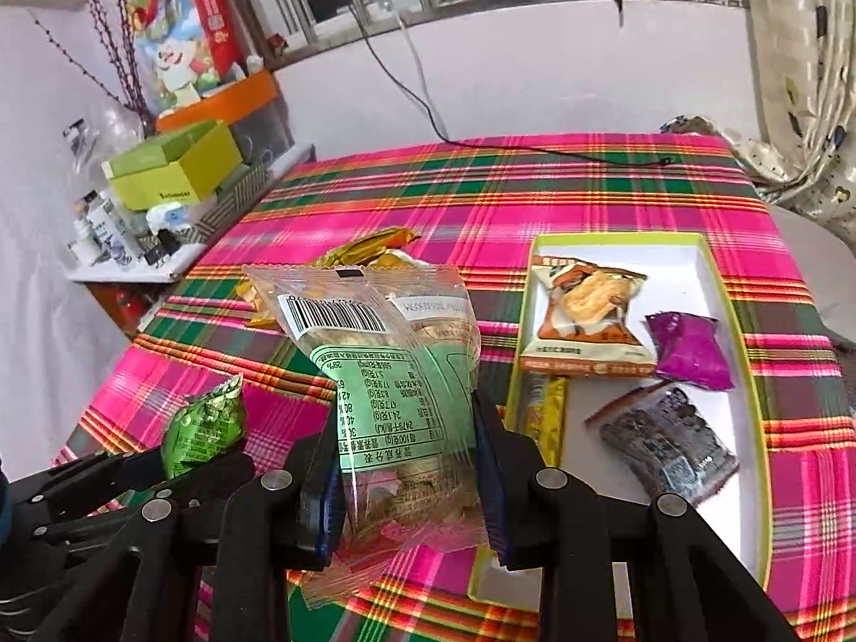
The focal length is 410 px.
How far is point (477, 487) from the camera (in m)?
0.10
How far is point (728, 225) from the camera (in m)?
0.32
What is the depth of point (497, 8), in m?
0.59
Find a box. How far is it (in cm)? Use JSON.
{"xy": [193, 176], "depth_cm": 61.4}
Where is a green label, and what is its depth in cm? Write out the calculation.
Location: (402, 409)
Edges: (386, 347), (399, 463)
Apparent size = √((399 − 386)² + (463 − 347)²) = 117 px
Physical size ≈ 3.0 cm
Distance = focal length × physical size / apparent size = 410 × 3.0 / 117 = 10.5 cm
